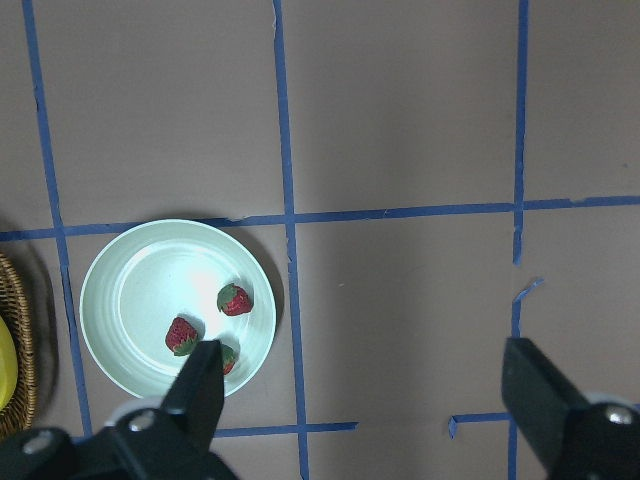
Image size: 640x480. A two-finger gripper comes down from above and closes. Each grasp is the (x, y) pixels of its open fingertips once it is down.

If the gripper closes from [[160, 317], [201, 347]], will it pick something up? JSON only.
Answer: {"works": true}

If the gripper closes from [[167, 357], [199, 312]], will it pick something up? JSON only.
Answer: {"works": true}

